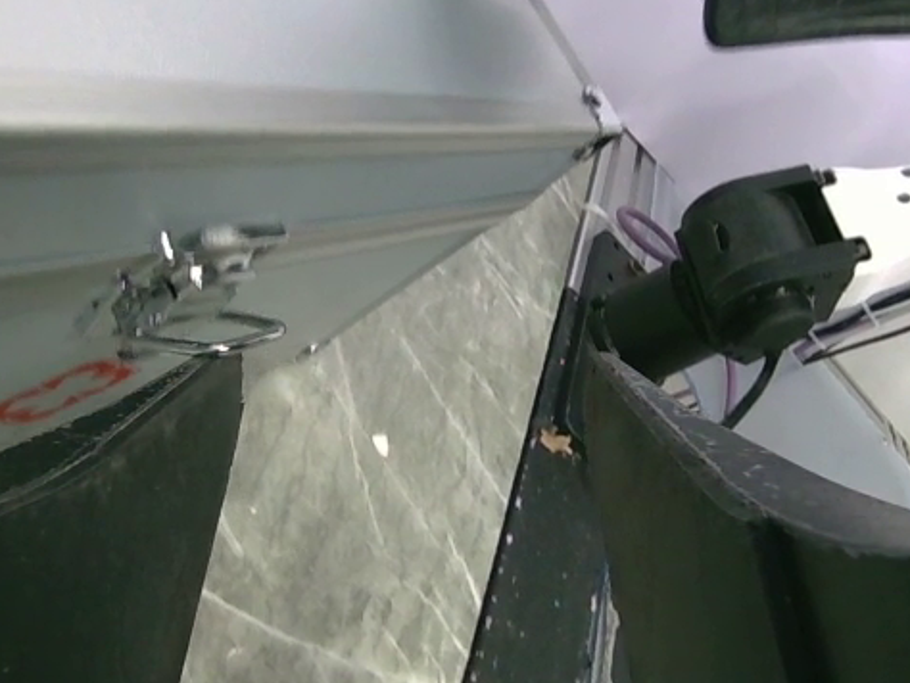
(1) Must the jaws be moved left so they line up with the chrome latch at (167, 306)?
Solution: yes
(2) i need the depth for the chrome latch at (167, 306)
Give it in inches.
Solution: about 5.4 in
